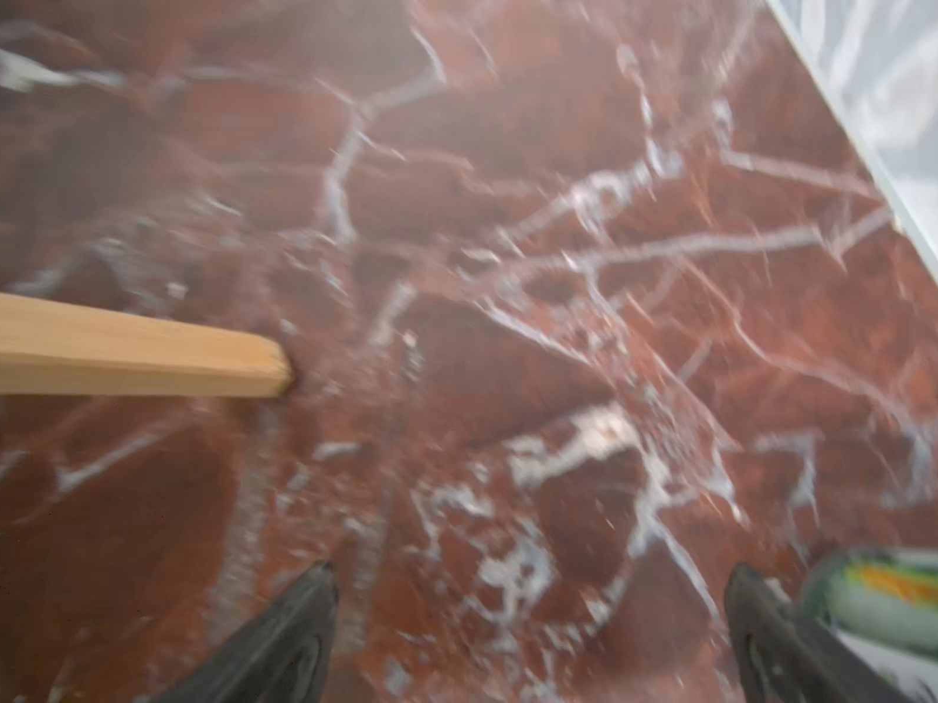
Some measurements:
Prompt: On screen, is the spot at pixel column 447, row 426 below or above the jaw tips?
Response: Above.

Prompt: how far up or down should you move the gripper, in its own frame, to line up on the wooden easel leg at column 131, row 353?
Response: Up 39 millimeters.

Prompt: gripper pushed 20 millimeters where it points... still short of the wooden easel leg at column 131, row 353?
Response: Yep.

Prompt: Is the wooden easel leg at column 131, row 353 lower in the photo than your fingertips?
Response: Nope.

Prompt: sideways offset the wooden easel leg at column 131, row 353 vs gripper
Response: Left 112 millimeters.

